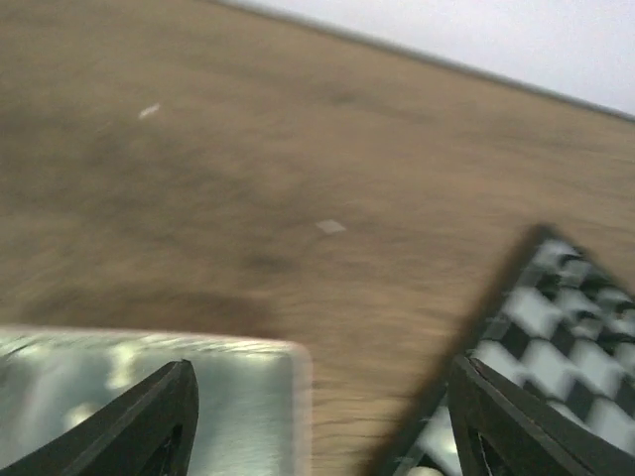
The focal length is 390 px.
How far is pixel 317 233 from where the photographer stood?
12.54 inches

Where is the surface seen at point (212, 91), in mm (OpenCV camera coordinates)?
(-100, -137, 355)

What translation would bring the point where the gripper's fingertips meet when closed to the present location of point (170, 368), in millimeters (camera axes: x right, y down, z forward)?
(-34, -7, -10)

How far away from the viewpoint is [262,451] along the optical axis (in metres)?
0.240

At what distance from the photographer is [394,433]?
267mm

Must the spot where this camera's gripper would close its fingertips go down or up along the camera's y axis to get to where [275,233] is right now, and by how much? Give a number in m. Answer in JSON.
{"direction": "up", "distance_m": 0.041}

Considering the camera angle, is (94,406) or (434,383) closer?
(94,406)

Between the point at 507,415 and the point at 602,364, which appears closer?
the point at 507,415

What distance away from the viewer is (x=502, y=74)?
489mm

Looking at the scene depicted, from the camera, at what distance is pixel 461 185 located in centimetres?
37.9

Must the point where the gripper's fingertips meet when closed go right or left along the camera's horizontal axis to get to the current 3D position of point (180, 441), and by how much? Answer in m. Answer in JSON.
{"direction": "left", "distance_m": 0.032}

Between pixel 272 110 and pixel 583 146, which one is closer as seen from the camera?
pixel 272 110

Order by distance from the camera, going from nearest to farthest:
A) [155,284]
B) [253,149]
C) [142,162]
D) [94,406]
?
[94,406] < [155,284] < [142,162] < [253,149]

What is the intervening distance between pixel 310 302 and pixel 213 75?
0.233 m

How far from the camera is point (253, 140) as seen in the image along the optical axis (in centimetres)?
34.3

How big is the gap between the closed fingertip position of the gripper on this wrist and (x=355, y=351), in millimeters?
197

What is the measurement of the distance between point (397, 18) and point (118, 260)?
38.9 cm

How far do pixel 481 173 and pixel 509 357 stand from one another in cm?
18.8

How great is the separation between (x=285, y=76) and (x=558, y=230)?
31.2cm

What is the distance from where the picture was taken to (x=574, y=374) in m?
0.301

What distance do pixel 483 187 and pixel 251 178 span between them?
22.8 centimetres

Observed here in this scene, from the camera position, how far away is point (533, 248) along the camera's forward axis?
34.7 cm

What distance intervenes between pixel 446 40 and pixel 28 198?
0.451m

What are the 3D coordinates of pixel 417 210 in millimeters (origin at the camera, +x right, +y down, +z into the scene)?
(87, -28, 353)

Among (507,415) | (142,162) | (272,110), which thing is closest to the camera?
(507,415)

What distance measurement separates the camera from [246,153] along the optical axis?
33.6 cm

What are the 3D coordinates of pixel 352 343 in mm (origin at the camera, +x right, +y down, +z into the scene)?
(23, 75, 287)
